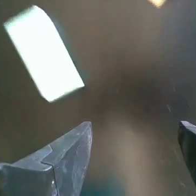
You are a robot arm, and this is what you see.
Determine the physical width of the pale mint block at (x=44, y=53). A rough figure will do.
Roughly 4 centimeters.
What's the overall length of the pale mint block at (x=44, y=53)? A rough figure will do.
My estimate is 7 centimeters.
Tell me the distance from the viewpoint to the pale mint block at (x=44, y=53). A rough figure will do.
14 centimeters, roughly.
